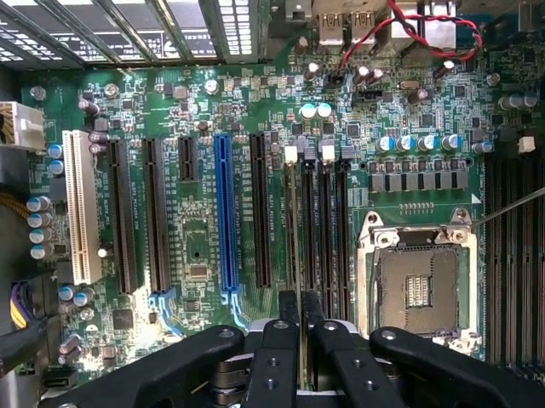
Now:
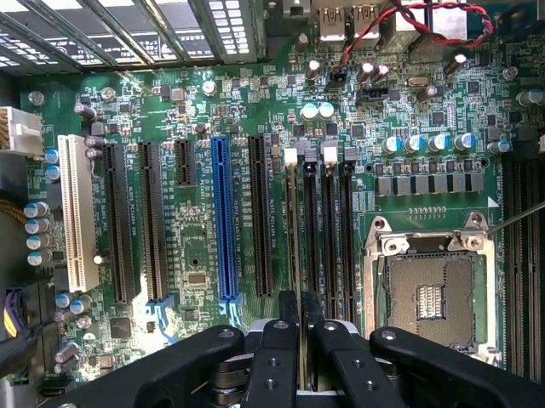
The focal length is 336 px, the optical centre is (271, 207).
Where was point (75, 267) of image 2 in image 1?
[79, 260]
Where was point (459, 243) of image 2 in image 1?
[445, 236]
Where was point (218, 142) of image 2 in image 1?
[221, 139]
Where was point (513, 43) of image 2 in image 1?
[496, 51]
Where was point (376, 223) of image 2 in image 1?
[369, 218]
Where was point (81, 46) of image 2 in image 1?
[85, 42]
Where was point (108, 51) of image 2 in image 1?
[111, 48]
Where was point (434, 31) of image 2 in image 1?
[426, 39]
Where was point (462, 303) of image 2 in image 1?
[447, 292]
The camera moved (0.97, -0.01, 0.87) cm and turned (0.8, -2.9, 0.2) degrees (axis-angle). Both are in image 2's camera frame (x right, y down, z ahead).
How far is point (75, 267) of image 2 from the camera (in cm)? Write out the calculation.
Same point in image 1: (79, 260)
Lens distortion: small
With the camera's turn undone = (79, 260) rotated by (-0.8, 2.9, -0.2) degrees = (101, 264)
Disparity in x = 101 - 75 = 26 px
Pixels from centre = 101 - 271 = -170 px
Depth = (focal length * move right - pixels from centre * move ahead) / disparity = (336 * 0.97 - (-170) * 0.87) / 26 = (325.92 - (-147.9)) / 26 = 473.82 / 26 = 18.2 cm
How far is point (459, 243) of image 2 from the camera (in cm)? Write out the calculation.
Same point in image 1: (445, 236)
Lens distortion: small
With the camera's turn undone = (445, 236) rotated by (-0.8, 2.9, -0.2) degrees = (468, 241)
Disparity in x = 468 - 459 = 9 px, too small to triangulate
Depth: about 19.3 cm
